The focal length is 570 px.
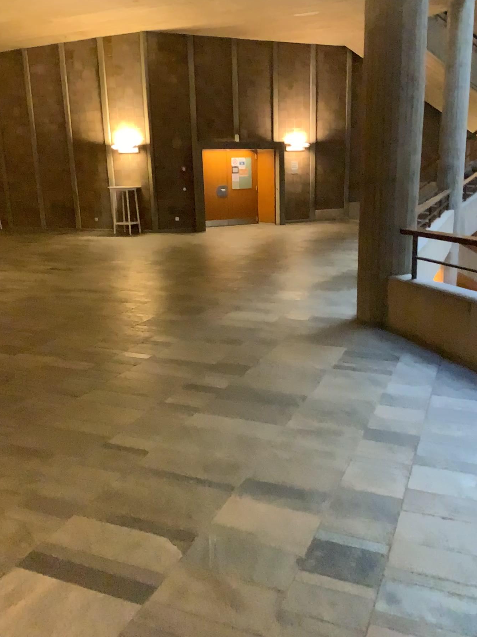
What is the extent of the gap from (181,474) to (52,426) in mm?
1029

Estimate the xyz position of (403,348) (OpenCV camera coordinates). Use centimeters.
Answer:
(140, 26, 482)

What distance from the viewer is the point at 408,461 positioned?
9.73ft

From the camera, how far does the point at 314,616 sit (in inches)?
77.4

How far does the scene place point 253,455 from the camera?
3.08 m

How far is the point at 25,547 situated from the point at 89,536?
0.26 meters

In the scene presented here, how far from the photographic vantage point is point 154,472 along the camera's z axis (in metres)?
2.94

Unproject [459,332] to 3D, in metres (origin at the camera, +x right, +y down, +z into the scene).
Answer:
(1.71, 0.11, 4.40)

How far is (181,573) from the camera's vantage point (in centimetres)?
219

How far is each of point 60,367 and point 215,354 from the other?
125cm

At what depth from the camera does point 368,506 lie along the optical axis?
2587 millimetres

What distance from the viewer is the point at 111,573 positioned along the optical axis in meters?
2.20

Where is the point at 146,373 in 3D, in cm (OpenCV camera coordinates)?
(-71, 42, 439)

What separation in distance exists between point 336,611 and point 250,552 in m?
0.44

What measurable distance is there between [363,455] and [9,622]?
1828 millimetres

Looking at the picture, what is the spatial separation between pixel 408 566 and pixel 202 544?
2.69 feet

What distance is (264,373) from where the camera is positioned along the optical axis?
432 centimetres

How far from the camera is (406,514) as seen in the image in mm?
2519
